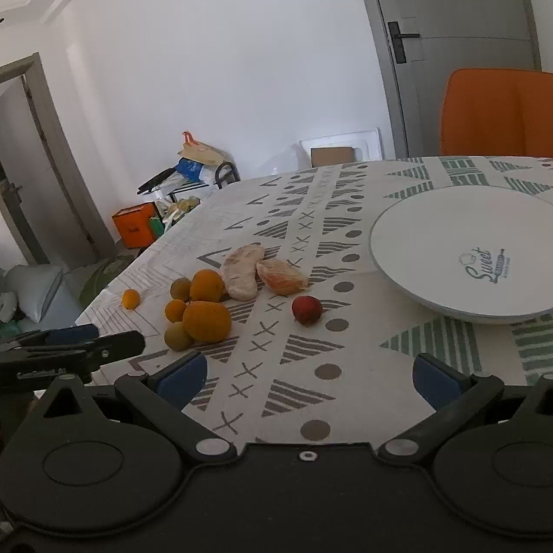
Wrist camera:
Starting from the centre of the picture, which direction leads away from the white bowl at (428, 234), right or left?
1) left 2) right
1
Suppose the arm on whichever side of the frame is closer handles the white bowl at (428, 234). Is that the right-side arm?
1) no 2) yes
2
